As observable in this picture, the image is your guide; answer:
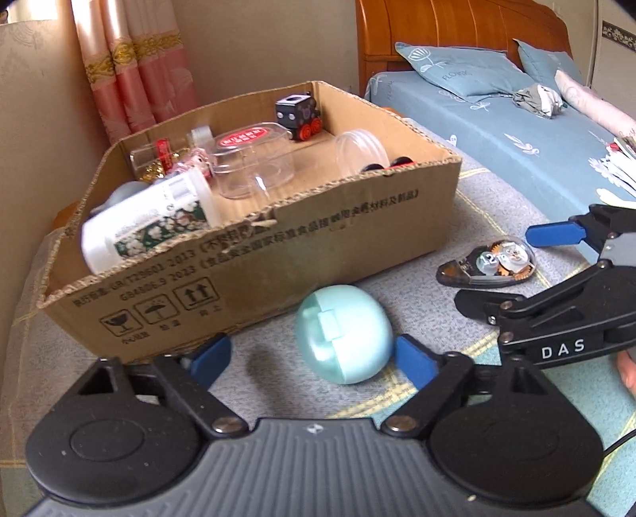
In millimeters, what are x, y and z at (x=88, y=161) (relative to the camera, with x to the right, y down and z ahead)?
(-473, -222, 457)

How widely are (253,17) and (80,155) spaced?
945 millimetres

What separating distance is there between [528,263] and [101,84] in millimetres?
734

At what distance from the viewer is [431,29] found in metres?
0.916

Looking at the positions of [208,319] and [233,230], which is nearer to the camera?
[233,230]

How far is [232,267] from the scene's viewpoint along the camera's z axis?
0.139 meters

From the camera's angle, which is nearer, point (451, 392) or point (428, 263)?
point (451, 392)

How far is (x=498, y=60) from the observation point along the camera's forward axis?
0.936 metres

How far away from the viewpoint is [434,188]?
15.5 centimetres

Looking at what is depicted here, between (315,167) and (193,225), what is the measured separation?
15.2cm

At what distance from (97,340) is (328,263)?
144mm

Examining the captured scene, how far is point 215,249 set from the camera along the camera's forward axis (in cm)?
12.9

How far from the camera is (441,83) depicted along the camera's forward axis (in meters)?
0.848

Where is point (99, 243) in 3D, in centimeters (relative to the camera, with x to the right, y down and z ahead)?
(-11.8, -1.3, 13.1)

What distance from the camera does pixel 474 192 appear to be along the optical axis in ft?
0.839

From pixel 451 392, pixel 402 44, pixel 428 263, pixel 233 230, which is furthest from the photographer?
pixel 402 44

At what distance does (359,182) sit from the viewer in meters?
0.133

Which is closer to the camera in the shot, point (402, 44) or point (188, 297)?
point (188, 297)

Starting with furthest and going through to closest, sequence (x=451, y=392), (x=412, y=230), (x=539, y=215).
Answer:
(x=539, y=215) > (x=412, y=230) > (x=451, y=392)

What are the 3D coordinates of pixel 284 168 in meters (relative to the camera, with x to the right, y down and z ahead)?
(-0.025, -0.084, 0.242)

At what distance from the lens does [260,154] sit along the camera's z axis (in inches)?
8.82

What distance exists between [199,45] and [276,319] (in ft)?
4.120

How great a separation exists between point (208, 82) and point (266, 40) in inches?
12.02
